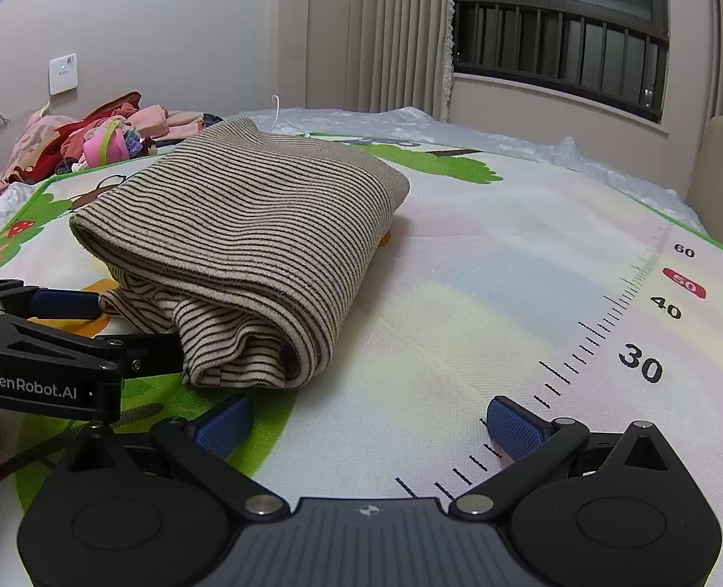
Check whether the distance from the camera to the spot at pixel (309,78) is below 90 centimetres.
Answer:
No
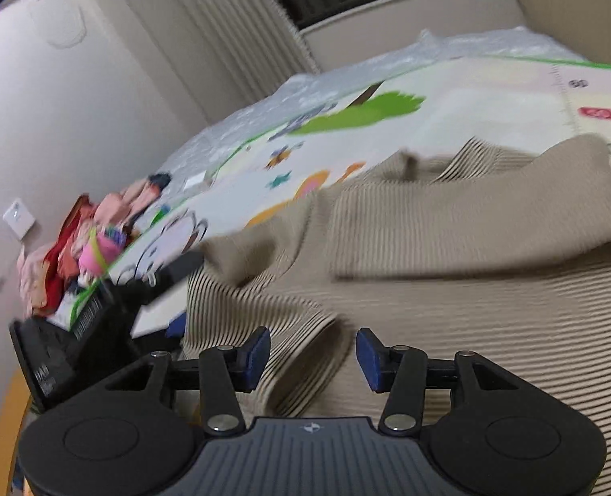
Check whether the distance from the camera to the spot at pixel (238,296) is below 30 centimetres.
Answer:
Yes
